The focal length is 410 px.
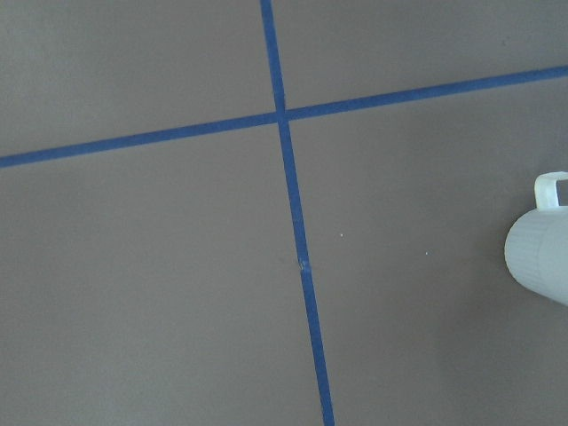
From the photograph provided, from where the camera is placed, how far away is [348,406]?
1.250 feet

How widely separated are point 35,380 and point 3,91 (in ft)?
0.874

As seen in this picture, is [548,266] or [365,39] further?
[365,39]

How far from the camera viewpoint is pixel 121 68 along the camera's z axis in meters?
0.373

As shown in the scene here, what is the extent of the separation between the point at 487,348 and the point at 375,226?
152mm

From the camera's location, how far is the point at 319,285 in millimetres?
379

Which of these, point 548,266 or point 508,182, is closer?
point 548,266

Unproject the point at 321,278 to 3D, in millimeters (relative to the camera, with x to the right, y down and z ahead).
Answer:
(34, 58, 379)

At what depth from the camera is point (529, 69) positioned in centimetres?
37.2

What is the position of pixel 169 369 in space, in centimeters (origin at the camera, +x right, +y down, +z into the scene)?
(-10.6, 14.2, 37.9)

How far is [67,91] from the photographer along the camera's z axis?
373 millimetres

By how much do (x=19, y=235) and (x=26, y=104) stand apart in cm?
12.0

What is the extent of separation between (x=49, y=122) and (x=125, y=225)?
117 millimetres

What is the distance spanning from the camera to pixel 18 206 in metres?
0.376

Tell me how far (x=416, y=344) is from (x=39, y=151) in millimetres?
387

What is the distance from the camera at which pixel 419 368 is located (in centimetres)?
38.0

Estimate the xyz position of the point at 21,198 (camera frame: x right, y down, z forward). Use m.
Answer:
(-0.240, -0.016, 0.376)

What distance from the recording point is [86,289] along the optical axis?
378 mm

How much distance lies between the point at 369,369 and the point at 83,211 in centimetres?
29.9

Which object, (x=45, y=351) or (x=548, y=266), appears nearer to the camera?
(x=548, y=266)

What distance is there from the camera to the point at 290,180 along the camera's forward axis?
376 mm
